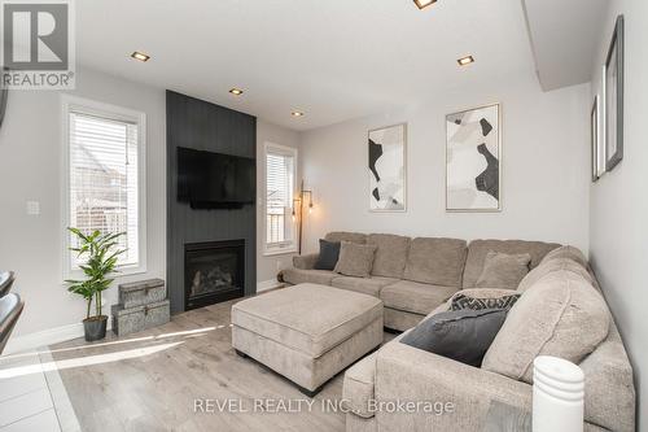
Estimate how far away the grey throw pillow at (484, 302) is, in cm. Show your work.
Edge pixels: (451, 302), (515, 301)
Physical size ≈ 35.5 cm
Apparent size = √((515 − 451)² + (302 − 301)²) = 64 px
Focal length ≈ 300 px
Distance from the camera = focal length × physical size / apparent size = 300 × 35.5 / 64 = 166.4 cm
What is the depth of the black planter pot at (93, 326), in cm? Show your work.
Edge pixels: (95, 316), (95, 341)
Physical size ≈ 24.0 cm
Apparent size = 341 − 316 = 25 px
Distance from the camera = focal length × physical size / apparent size = 300 × 24.0 / 25 = 288.0 cm
